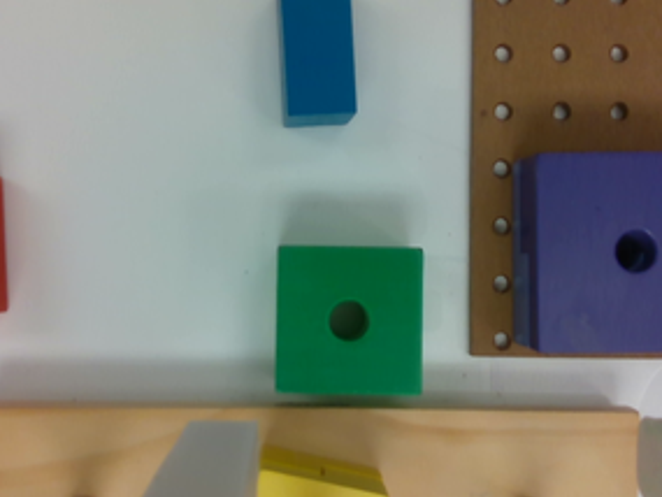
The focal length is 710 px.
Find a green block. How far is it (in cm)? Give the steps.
Position in the image: (349, 300)
Edge pixels: (349, 247), (349, 393)
Size in pixels = 393 - 247 = 146 px
Physical size ≈ 5.9 cm
Depth = focal length × physical size / size in pixels = 710 × 5.9 / 146 = 28.7 cm
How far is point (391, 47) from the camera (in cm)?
31.8
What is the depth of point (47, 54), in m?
0.32
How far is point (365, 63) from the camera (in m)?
0.32
